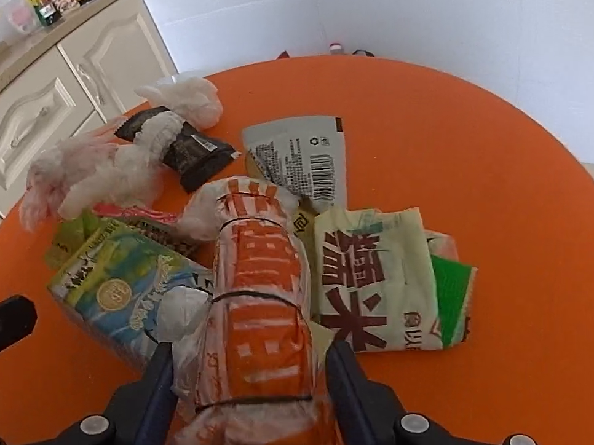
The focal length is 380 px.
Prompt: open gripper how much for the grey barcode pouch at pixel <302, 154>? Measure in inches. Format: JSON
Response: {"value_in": 1.8}

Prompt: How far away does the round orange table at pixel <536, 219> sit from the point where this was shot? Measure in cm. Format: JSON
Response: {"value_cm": 16.7}

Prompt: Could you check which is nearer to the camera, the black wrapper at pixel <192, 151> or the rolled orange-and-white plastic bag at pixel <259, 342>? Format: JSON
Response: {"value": "rolled orange-and-white plastic bag"}

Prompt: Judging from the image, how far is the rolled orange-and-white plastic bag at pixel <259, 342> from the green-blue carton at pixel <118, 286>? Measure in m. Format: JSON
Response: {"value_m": 0.081}

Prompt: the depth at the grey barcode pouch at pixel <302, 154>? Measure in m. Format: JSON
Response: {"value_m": 0.187}

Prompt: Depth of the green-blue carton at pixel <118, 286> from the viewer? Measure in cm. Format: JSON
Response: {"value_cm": 16.1}

